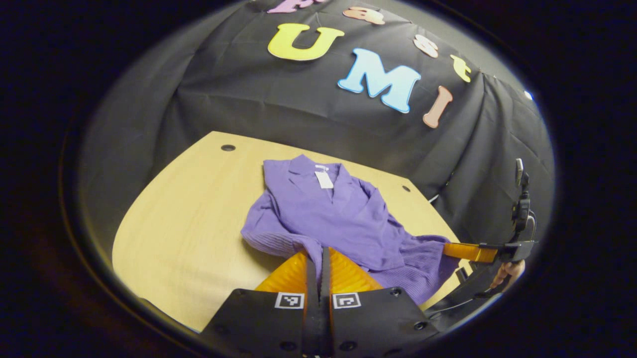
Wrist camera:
am i right that point 377,165 is further from camera than point 270,79 Answer: yep
Which is further into the scene, point 297,184 or point 368,255? Answer: point 297,184
If I'm looking through this camera, how far away is point 393,127? Answer: 74.8 cm
